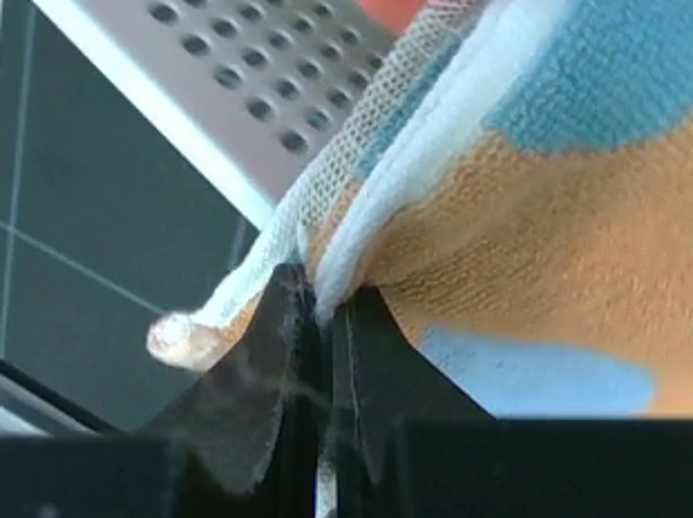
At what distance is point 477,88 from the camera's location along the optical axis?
114 millimetres

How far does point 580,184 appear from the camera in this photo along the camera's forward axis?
0.123m

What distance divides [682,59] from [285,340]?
0.064 metres

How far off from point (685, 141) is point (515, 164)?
0.078 feet

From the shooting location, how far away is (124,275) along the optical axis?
36.0 centimetres

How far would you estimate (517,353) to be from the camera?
140 mm

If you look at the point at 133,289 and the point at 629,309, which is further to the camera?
the point at 133,289

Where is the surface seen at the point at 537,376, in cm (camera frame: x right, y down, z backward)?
(3.0, 1.8, -14.2)

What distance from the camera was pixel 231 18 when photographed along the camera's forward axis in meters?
0.212

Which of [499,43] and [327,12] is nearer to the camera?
[499,43]

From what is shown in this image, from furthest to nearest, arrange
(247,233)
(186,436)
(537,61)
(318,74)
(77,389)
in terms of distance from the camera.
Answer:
(77,389), (247,233), (318,74), (537,61), (186,436)

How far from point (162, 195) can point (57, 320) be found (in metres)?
0.095

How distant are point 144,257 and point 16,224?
67mm

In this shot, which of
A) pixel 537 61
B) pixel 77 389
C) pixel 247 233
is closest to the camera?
pixel 537 61

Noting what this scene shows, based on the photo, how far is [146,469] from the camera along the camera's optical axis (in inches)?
1.36

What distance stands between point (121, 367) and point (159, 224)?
0.079 metres

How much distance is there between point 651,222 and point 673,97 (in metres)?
0.019

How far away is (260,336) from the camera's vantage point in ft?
0.366

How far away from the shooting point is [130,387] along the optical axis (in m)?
0.387

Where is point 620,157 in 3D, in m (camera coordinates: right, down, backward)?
(0.038, -0.014, -0.121)

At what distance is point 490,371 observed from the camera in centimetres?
14.2

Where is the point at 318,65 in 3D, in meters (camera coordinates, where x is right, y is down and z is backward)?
(-0.007, -0.048, -0.214)

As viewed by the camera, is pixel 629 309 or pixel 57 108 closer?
pixel 629 309
